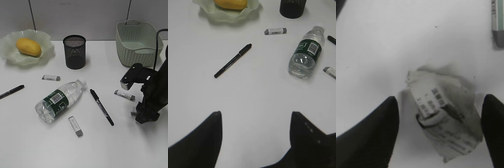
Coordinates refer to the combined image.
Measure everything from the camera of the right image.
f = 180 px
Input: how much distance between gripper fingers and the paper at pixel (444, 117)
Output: The distance separating the paper at pixel (444, 117) from the fingertips is 1.4 cm.
